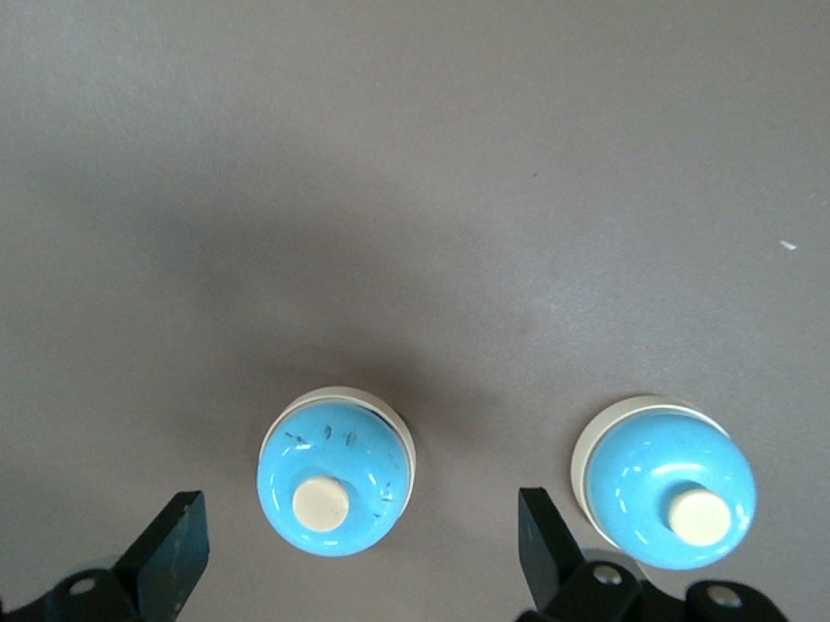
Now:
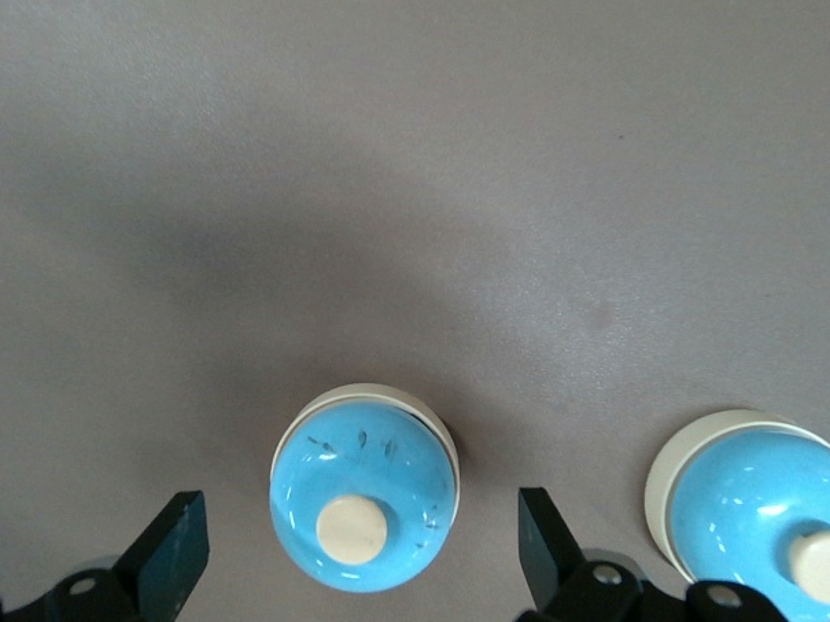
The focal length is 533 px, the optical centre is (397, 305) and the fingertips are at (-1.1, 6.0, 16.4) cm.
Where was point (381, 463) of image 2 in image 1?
[343, 450]
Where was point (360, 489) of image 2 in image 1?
[326, 472]
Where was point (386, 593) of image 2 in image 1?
[353, 556]
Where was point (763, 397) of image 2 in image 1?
[663, 385]
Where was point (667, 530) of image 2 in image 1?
[585, 495]
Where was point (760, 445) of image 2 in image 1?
[656, 424]
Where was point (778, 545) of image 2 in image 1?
[662, 503]
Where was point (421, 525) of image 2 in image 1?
[378, 499]
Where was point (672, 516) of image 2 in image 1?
[588, 484]
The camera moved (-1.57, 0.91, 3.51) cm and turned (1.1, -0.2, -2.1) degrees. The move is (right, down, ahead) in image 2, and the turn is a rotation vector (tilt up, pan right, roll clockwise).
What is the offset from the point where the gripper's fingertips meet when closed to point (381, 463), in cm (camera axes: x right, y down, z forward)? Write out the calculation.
In image 1: (343, 450)
Lens distortion: small
With the camera's turn undone = (343, 450) rotated by (-1.1, 0.2, 2.1) degrees = (339, 459)
Disparity in x = 339 − 381 = -42 px
Pixels from centre = 339 − 397 = -58 px
Depth = (focal length × move right − pixels from centre × move ahead) / disparity = (533 × (-1.57) − (-58) × 3.51) / (-42) = (-836.81 − (-203.58)) / (-42) = -633.23 / (-42) = 15.1 cm
Right of the camera = (x − centre x) × depth / focal length = (381 − 397) × 15.1 / 533 = -0.5 cm
Down from the camera = (y − centre y) × depth / focal length = (463 − 305) × 15.1 / 533 = 4.5 cm
Offset = (right, down, depth) − fingertips = (-0.5, 4.5, 15.1) − (-1.1, 6.0, 16.4) = (0.6, -1.5, -1.3) cm
Would closing now pinch that exact spot? maybe
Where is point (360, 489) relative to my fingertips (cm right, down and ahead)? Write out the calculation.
In image 1: (326, 472)
Lens distortion: small
With the camera's turn undone = (326, 472) rotated by (-1.1, 0.2, 2.1) degrees = (321, 481)
Disparity in x = 321 − 360 = -39 px
Pixels from centre = 321 − 397 = -76 px
Depth = (focal length × move right − pixels from centre × move ahead) / disparity = (533 × (-1.57) − (-76) × 3.51) / (-39) = (-836.81 − (-266.76)) / (-39) = -570.05 / (-39) = 14.6 cm
Right of the camera = (x − centre x) × depth / focal length = (360 − 397) × 14.6 / 533 = -1.0 cm
Down from the camera = (y − centre y) × depth / focal length = (489 − 305) × 14.6 / 533 = 5.0 cm
Offset = (right, down, depth) − fingertips = (-1.0, 5.0, 14.6) − (-1.1, 6.0, 16.4) = (0.1, -1.0, -1.8) cm
Would closing now pinch that exact spot? maybe
